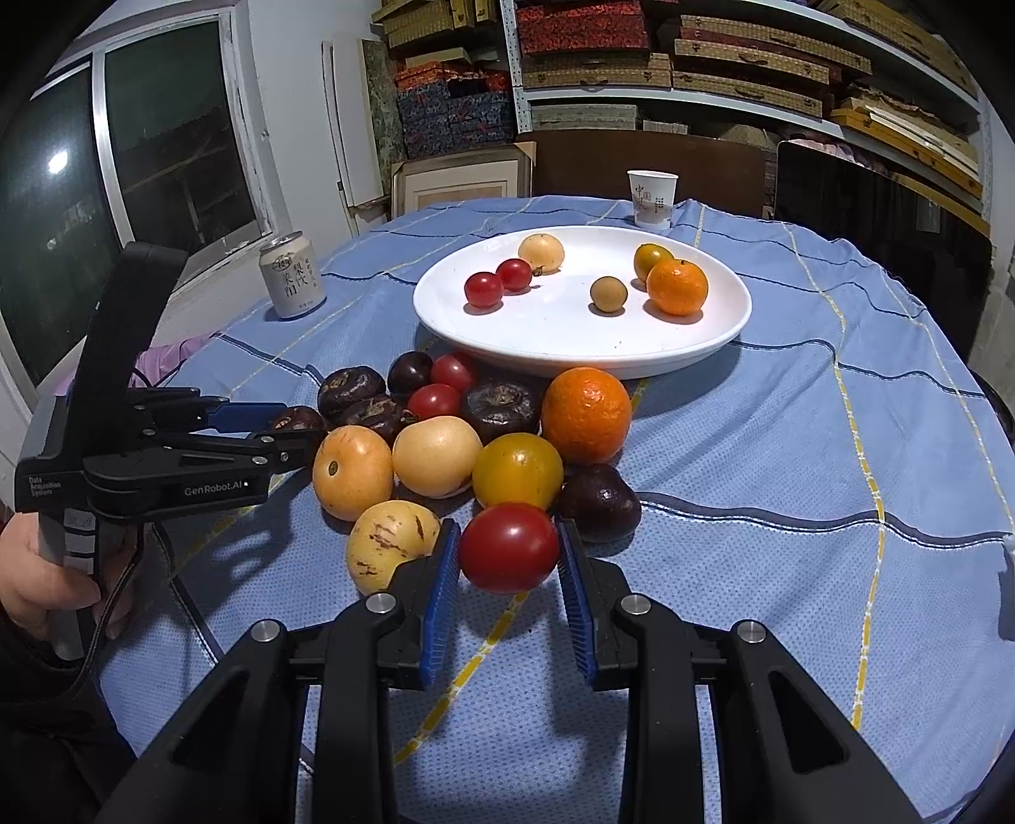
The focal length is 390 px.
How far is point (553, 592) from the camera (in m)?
0.141
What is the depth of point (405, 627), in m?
0.073
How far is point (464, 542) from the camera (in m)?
0.114
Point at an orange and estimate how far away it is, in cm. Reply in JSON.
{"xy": [677, 287], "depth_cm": 24.6}
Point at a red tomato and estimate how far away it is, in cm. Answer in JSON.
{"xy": [509, 549], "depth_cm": 10.7}
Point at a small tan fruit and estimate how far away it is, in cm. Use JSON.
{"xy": [608, 293], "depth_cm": 26.5}
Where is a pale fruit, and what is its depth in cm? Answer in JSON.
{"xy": [541, 252], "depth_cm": 32.8}
